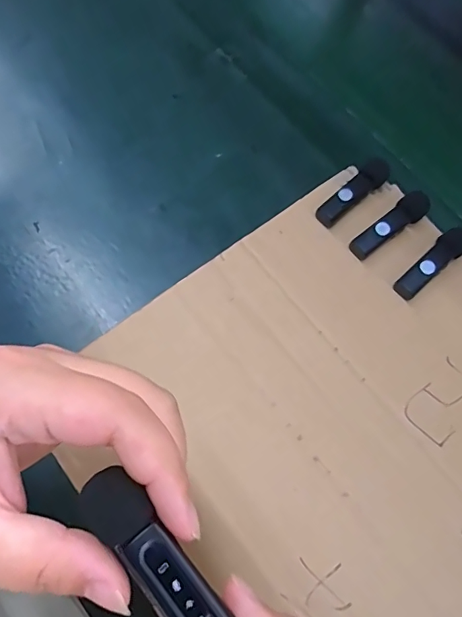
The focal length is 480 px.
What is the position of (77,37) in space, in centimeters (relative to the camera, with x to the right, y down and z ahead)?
(-14.5, -25.6, 45.1)

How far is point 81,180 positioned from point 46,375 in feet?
0.957

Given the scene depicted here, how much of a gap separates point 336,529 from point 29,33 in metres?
0.498

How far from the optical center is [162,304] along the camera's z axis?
31.5 cm

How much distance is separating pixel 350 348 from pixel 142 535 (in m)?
0.204

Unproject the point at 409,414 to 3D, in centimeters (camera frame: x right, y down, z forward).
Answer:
(11.3, 6.7, 30.1)

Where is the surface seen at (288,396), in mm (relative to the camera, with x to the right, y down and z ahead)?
(36, 56, 301)

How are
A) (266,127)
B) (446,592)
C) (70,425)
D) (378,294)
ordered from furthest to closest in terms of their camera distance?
(266,127)
(378,294)
(446,592)
(70,425)

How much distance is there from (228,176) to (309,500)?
0.265m

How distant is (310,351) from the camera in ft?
1.023

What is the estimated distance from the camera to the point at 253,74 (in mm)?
450

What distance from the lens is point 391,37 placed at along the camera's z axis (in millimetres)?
626

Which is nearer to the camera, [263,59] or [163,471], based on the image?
[163,471]

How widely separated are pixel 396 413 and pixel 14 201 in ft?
1.095

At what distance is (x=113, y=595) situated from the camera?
0.461ft

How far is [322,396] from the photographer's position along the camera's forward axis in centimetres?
30.3

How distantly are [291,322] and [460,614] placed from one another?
0.191m

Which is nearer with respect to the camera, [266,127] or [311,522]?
[311,522]

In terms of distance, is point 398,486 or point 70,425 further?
point 398,486

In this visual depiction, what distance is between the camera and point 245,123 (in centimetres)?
42.9

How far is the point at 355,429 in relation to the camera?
29.7cm

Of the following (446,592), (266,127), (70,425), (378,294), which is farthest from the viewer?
(266,127)

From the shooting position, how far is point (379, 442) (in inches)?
11.60
